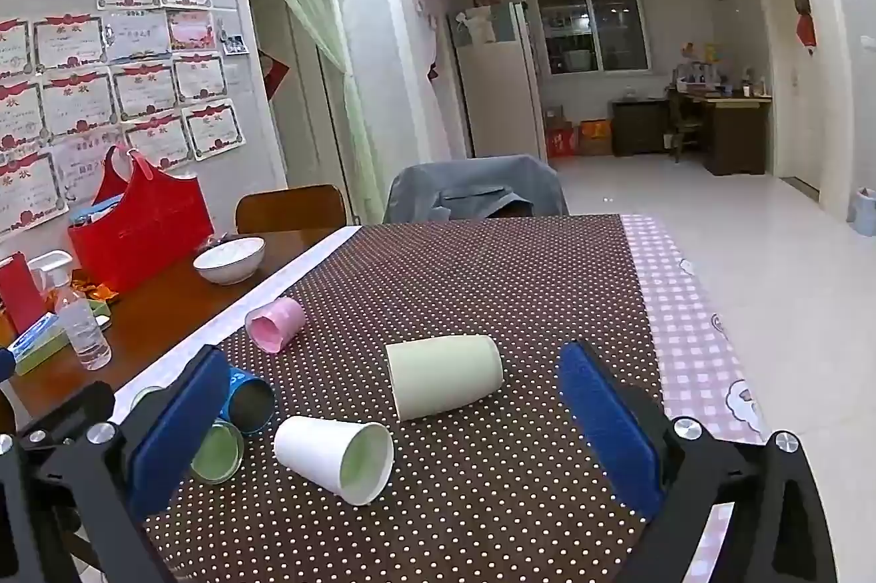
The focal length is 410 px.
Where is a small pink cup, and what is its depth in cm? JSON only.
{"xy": [272, 325], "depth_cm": 54.7}
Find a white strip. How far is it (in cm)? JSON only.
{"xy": [227, 322], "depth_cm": 65.0}
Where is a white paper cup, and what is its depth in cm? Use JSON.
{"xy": [327, 445], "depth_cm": 28.4}
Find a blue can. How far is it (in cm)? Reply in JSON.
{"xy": [253, 400], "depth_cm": 39.7}
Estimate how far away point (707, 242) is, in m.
1.868
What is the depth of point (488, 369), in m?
0.364
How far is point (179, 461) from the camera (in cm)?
7.6
